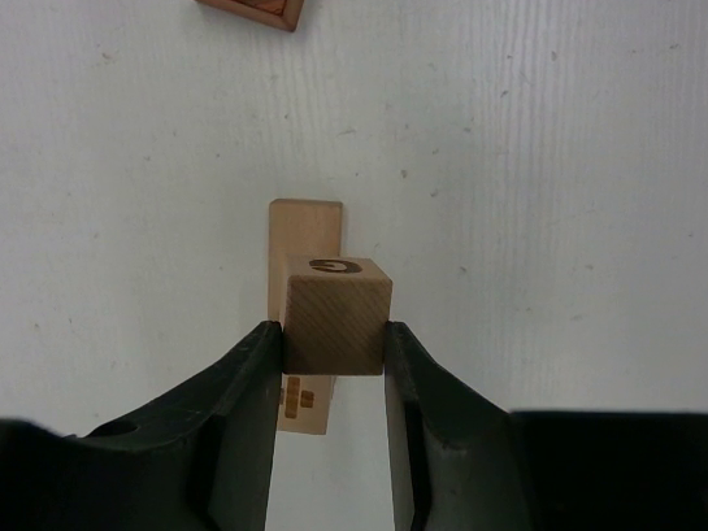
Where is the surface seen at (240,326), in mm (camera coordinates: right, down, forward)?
(-53, 29, 238)

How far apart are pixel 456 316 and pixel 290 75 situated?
5.07 inches

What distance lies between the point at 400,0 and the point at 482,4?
3.3 cm

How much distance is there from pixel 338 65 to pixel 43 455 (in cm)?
20.1

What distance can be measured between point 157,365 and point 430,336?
132 millimetres

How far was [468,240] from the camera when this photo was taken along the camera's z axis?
0.23 m

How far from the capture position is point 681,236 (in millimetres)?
224

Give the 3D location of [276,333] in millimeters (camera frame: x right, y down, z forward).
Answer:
(-21, 18, 135)

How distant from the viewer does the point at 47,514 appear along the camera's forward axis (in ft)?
0.12

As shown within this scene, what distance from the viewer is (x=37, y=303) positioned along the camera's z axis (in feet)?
0.78

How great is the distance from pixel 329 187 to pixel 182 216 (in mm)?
67

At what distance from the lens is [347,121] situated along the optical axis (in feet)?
0.71

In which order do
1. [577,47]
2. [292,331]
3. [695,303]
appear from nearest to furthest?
[292,331] → [577,47] → [695,303]

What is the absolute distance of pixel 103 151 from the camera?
0.22m

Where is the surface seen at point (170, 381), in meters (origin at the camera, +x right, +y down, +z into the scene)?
(-0.089, 0.056, 0.245)

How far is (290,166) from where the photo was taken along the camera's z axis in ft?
0.73

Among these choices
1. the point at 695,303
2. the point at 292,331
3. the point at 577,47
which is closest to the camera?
the point at 292,331

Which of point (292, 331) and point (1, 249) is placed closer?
point (292, 331)

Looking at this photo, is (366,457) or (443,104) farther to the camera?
(366,457)

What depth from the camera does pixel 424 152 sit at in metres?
0.22

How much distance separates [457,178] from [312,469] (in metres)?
0.16

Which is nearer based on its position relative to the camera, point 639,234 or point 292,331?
point 292,331

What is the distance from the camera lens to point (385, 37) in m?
0.21
